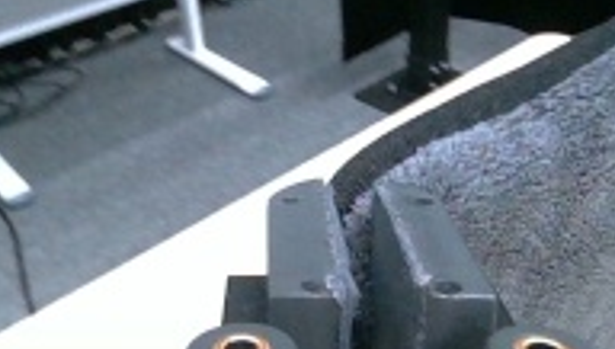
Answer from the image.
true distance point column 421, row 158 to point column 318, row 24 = 251 centimetres
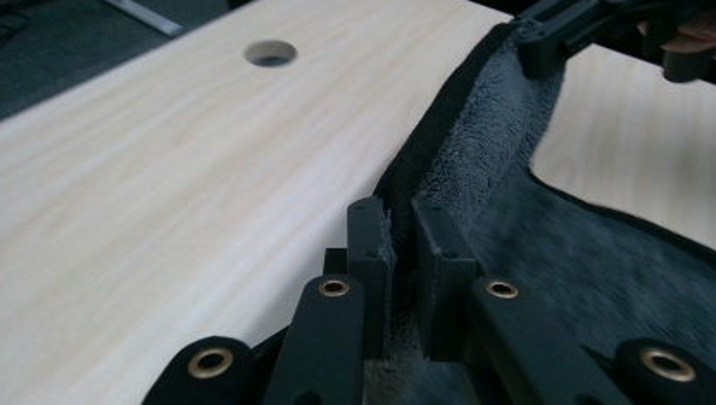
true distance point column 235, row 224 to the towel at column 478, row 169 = 15 centimetres
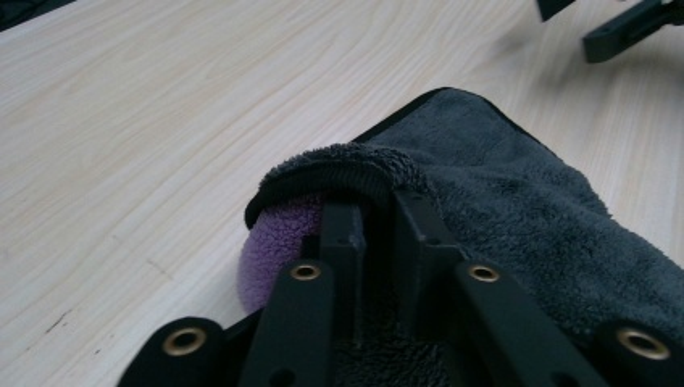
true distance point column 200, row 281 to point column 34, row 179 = 13 centimetres
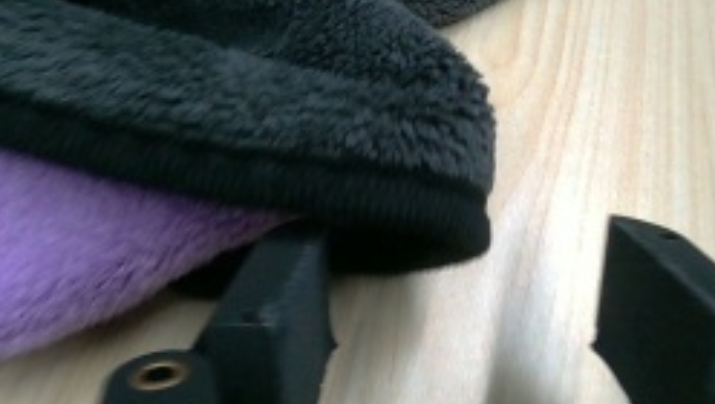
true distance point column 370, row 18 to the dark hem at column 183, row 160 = 5 centimetres
